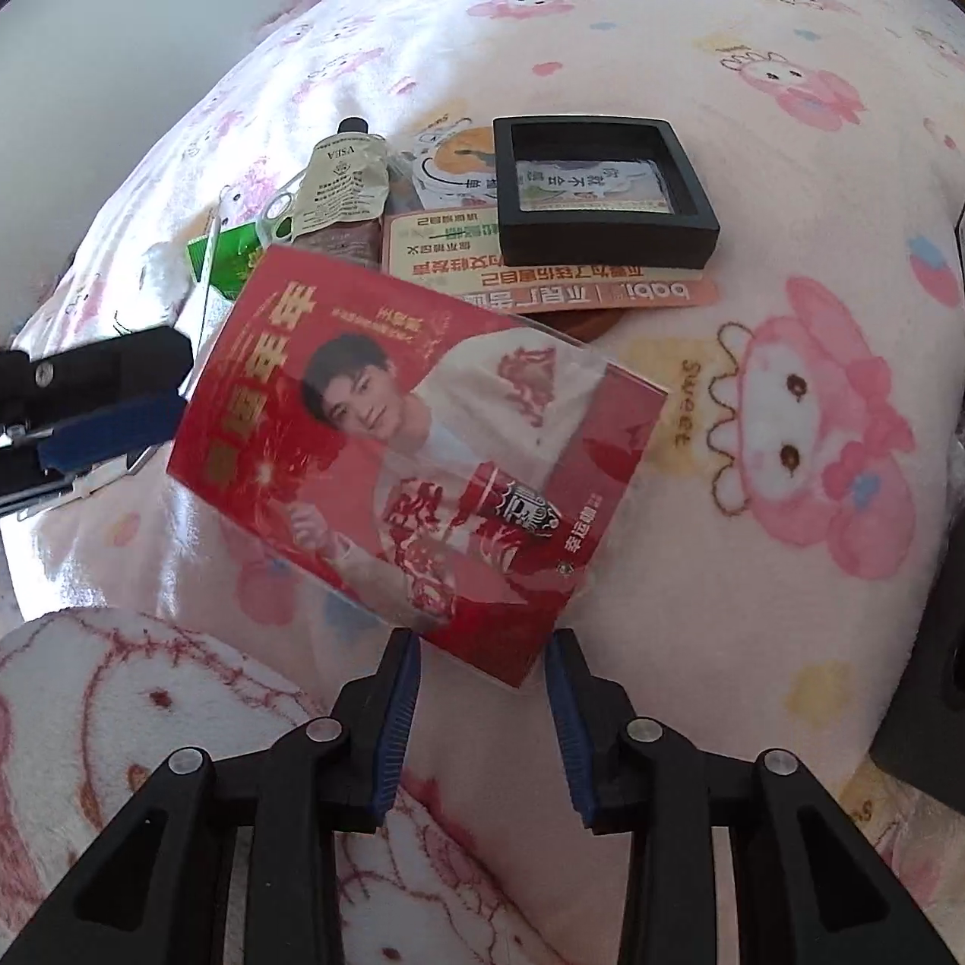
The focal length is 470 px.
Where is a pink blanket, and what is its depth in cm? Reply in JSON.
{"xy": [790, 609], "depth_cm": 10.0}
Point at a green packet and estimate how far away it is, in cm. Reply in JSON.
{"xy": [232, 255], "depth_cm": 19.8}
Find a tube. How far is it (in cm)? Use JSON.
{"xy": [338, 187], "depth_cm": 13.7}
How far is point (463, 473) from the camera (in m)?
0.11
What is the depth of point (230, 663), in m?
0.11
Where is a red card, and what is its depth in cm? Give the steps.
Location: (410, 457)
Opposite edges: (335, 589), (475, 308)
Apparent size = √((475 − 335)² + (589 − 308)²) = 314 px
Actual size ≈ 8.2 cm
Depth = focal length × actual size ÷ apparent size = 470 × 8.2 ÷ 314 = 12.3 cm
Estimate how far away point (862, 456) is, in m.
0.10
